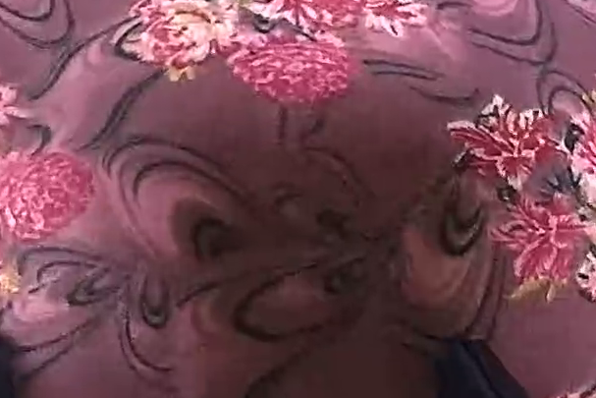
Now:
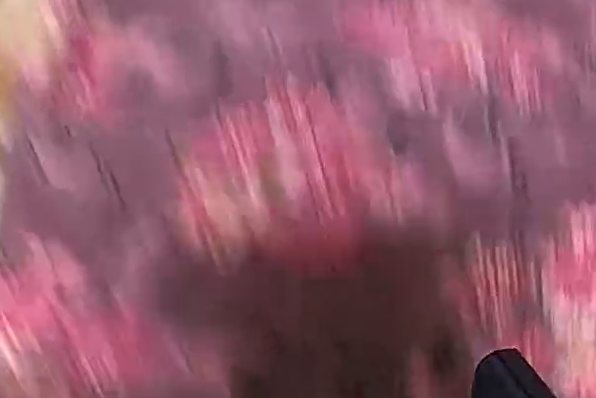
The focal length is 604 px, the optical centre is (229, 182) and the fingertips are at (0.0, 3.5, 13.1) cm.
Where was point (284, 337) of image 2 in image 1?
[254, 190]
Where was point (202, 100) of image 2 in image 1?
out of view
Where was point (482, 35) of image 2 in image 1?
out of view
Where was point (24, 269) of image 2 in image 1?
out of view
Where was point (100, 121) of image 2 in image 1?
out of view
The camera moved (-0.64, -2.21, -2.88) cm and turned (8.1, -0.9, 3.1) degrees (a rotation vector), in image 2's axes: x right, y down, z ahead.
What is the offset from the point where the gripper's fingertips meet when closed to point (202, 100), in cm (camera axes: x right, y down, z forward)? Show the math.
Match in image 1: out of view, so can't triangulate
Estimated depth ≈ 19.1 cm
Right of the camera = (x − centre x) × depth / focal length = (202 − 229) × 19.1 / 604 = -0.9 cm
Down from the camera = (y − centre y) × depth / focal length = (100 − 182) × 19.1 / 604 = -2.6 cm
Offset = (right, down, depth) − fingertips = (-0.9, -2.6, 19.1) − (0.0, 3.5, 13.1) = (-0.9, -6.1, 6.0) cm
Would closing now pinch that exact spot? no
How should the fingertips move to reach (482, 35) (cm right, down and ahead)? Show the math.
Match in image 1: out of view, so can't triangulate
Estimated depth ≈ 21.6 cm
Right of the camera ≈ 9.9 cm
Down from the camera ≈ -5.7 cm
Offset = (right, down, depth) − fingertips = (9.9, -5.7, 21.6) − (0.0, 3.5, 13.1) = (9.9, -9.2, 8.5) cm
Would closing now pinch that exact spot? no
